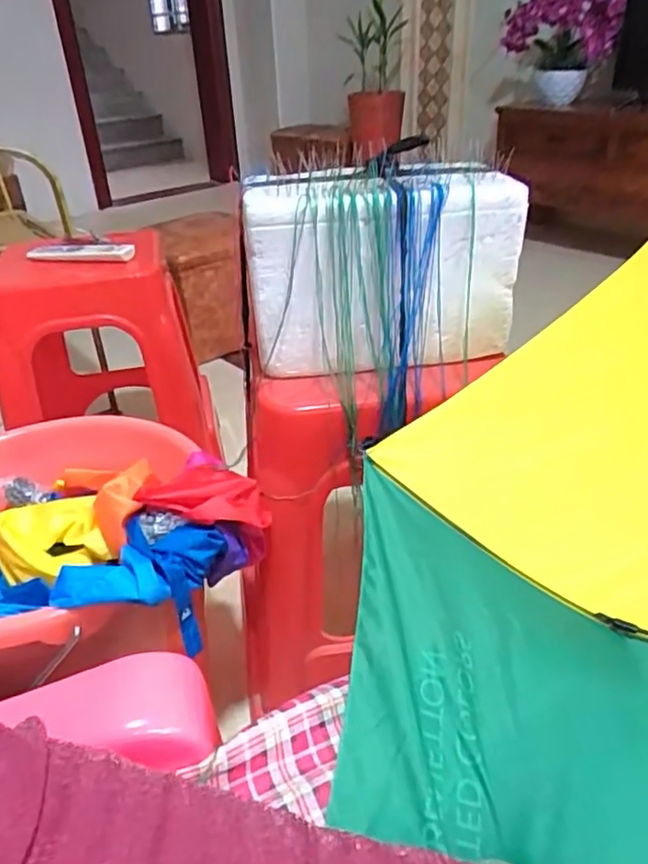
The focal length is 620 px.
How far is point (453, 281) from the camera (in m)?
0.58
